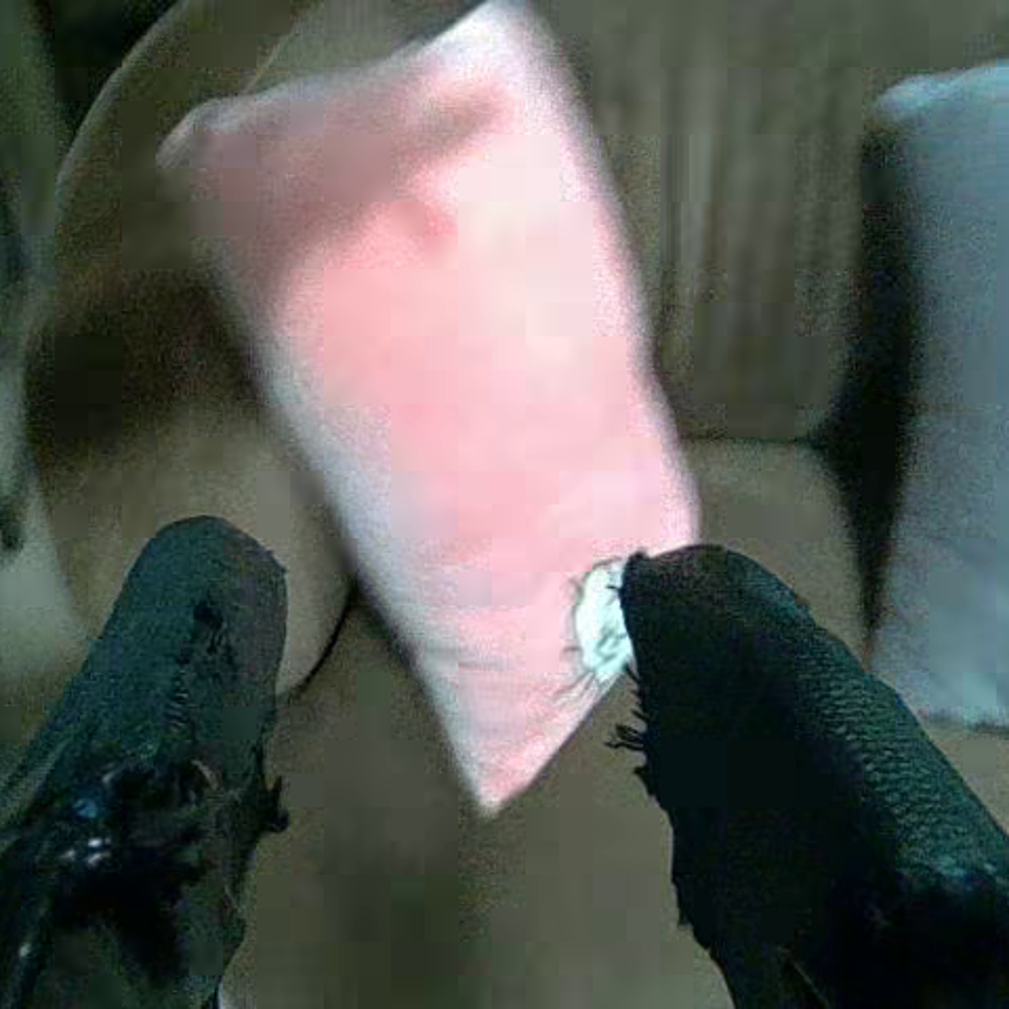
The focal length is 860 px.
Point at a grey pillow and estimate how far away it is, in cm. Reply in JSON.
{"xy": [968, 642], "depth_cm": 49.1}
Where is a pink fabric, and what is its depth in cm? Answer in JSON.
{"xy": [413, 221], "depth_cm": 36.2}
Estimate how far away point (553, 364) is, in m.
0.401
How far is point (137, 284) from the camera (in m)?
0.411
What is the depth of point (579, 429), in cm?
41.8
